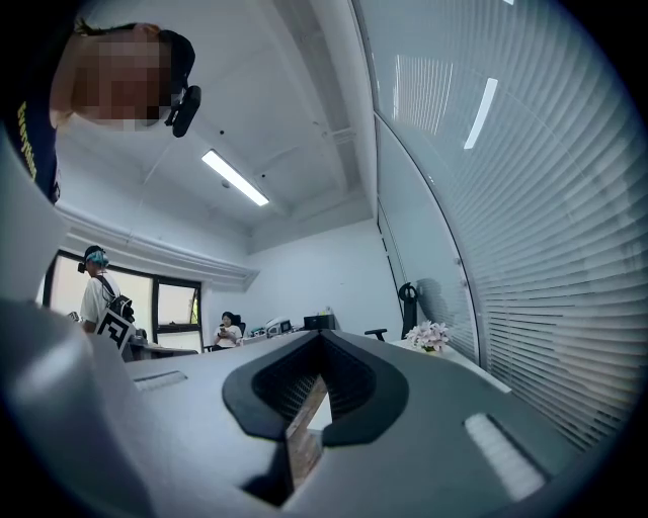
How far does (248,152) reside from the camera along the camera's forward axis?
6.655 ft

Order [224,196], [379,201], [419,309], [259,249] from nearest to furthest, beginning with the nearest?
[419,309] → [379,201] → [224,196] → [259,249]

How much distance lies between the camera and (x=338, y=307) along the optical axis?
105.70 inches

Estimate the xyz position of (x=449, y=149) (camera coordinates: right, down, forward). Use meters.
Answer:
(0.467, -0.400, 0.407)

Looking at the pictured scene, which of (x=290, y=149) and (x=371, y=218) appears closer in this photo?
(x=290, y=149)

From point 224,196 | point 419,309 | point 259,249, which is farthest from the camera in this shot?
point 259,249

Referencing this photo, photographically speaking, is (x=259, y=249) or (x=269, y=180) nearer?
(x=269, y=180)

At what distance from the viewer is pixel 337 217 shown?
10.340 feet

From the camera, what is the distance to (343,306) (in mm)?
2661

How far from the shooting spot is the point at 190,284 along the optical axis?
2370mm

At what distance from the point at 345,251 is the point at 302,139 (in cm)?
209.5

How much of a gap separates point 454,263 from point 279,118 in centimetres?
255.4

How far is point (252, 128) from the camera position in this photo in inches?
66.86

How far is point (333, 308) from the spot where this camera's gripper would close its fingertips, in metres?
2.759

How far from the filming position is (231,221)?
3.347 metres

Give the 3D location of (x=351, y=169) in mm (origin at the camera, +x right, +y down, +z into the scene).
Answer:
(575, -1815, 2938)

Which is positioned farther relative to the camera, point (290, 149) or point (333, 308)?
point (333, 308)

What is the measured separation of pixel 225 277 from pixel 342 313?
257.9cm

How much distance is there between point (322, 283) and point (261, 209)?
2.243 metres

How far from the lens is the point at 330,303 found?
9.016 ft

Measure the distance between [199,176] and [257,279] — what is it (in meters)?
2.441

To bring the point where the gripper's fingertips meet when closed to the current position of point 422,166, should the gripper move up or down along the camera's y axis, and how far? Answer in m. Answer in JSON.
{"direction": "up", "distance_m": 0.513}

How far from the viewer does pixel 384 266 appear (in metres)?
2.600

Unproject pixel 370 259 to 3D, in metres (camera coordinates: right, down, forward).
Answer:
(0.831, 0.069, 2.716)

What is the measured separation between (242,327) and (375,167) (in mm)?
3183

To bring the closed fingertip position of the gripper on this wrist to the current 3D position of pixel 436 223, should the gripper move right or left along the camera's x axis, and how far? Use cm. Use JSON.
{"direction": "right", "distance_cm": 58.9}

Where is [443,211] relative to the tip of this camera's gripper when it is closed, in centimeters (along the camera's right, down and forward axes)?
(56.2, -25.7, 48.4)
